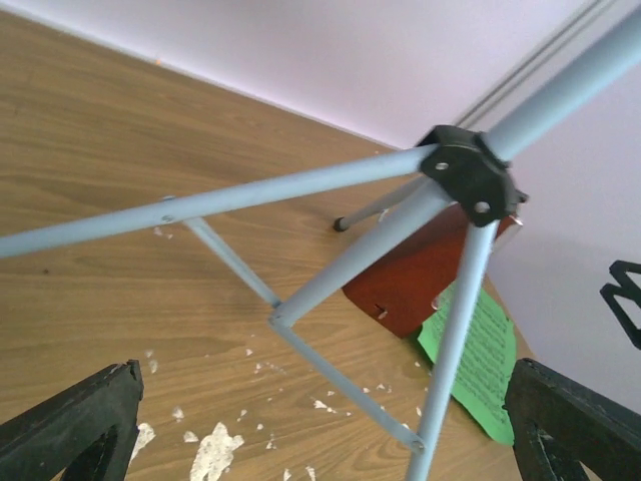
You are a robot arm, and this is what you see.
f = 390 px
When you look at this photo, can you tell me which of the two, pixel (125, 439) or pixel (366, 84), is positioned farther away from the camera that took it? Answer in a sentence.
When pixel (125, 439) and pixel (366, 84) are compared by camera distance, the farther is pixel (366, 84).
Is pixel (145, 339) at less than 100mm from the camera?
Nope
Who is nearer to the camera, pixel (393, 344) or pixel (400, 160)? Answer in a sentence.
Comparing pixel (393, 344) with pixel (400, 160), the nearer to the camera is pixel (400, 160).
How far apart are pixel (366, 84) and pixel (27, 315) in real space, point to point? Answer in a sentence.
As the crow flies, pixel (366, 84) to pixel (27, 315) is 602mm.
